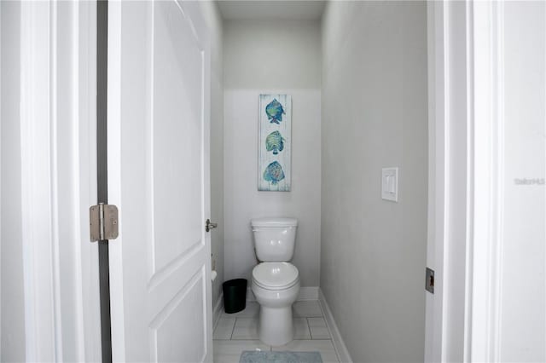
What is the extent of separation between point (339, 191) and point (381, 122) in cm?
69

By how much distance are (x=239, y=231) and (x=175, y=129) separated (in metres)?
1.54

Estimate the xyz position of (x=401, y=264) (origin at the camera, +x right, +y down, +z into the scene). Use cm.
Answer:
(46, 30, 85)

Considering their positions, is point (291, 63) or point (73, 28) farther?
point (291, 63)

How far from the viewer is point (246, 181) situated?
226cm

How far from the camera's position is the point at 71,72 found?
19.7 inches

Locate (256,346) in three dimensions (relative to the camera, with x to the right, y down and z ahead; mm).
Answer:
(-114, 1128, 1632)

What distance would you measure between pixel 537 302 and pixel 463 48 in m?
0.47

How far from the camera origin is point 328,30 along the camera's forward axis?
190 centimetres

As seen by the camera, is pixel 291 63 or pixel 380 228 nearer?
pixel 380 228

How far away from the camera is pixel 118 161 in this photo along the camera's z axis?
59 centimetres

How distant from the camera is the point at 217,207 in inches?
79.0

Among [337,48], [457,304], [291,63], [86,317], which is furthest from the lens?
[291,63]

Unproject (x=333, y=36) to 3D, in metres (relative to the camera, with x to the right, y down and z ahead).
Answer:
(0.44, -1.08, 1.77)

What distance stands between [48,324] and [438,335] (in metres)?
0.77

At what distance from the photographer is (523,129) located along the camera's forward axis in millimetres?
415

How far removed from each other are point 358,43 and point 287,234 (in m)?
1.49

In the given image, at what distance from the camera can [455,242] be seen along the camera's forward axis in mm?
438

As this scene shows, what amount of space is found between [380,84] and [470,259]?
31.7 inches

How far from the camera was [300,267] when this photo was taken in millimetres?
2289

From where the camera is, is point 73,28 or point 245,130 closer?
point 73,28

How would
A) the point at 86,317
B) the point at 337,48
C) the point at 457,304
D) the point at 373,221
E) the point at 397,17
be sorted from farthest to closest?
the point at 337,48 → the point at 373,221 → the point at 397,17 → the point at 86,317 → the point at 457,304

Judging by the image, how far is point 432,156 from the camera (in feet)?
1.65
